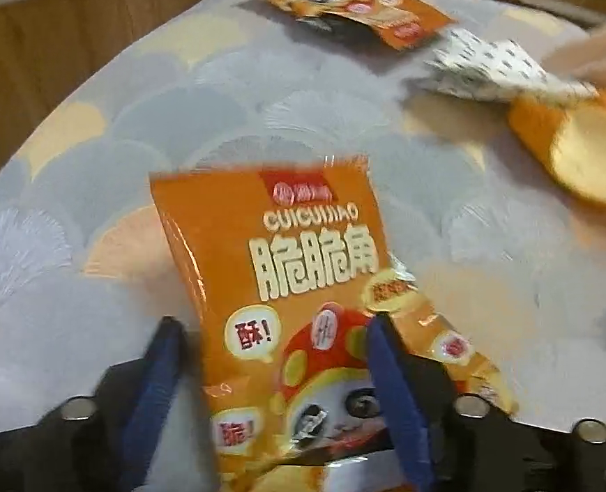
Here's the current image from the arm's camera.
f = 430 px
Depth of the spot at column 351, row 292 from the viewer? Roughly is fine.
5 inches

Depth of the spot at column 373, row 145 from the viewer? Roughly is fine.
7 inches

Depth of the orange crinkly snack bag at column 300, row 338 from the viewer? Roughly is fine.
4 inches

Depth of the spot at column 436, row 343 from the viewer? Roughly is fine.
5 inches

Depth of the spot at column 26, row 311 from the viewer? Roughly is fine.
5 inches

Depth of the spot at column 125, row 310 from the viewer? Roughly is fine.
5 inches

